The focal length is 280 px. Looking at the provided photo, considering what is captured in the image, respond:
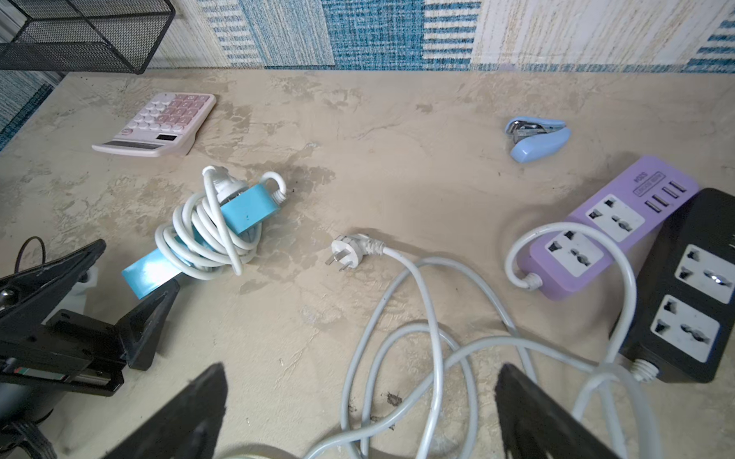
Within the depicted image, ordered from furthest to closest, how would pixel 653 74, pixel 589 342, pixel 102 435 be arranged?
pixel 653 74
pixel 102 435
pixel 589 342

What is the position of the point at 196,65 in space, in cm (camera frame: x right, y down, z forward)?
(-32.2, -28.6, 51.0)

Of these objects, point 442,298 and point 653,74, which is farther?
point 653,74

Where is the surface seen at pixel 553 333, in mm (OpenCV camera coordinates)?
(166, 86, 253)

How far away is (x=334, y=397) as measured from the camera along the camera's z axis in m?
0.256

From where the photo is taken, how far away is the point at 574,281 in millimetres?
239

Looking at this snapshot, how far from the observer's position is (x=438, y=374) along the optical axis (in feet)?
0.705

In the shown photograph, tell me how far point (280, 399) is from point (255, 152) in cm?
29.5

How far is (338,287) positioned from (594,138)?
33.2cm

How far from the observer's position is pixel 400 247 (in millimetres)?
305

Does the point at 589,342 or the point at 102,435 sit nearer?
the point at 589,342

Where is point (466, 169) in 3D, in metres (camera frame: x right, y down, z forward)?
(0.117, -0.066, 0.332)

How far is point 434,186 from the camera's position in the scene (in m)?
0.329

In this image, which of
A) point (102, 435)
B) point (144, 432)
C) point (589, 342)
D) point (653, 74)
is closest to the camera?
point (144, 432)

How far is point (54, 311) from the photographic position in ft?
0.746

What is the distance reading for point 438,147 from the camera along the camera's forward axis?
350mm

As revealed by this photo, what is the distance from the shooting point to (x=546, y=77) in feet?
1.202

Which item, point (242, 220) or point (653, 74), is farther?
point (653, 74)

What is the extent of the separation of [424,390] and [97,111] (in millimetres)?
681

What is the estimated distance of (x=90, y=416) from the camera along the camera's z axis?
10.94 inches

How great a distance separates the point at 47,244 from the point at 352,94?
1.556 feet

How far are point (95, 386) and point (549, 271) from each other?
0.413 m

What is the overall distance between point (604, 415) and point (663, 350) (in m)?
0.064
